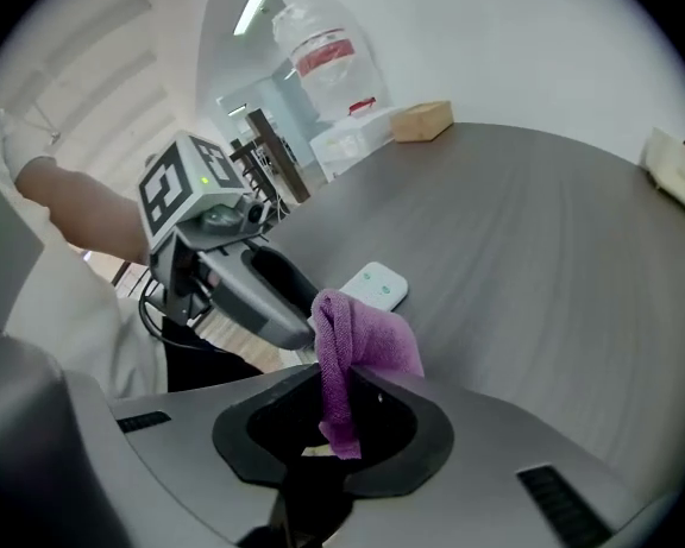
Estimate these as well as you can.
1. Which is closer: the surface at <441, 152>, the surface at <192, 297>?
surface at <192, 297>
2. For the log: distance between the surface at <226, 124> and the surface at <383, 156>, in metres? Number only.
4.037
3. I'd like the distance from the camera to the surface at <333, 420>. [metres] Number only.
0.097
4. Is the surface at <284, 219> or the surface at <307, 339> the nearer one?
surface at <307, 339>
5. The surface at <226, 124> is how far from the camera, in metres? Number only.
2.482
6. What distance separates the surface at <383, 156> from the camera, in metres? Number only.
0.427
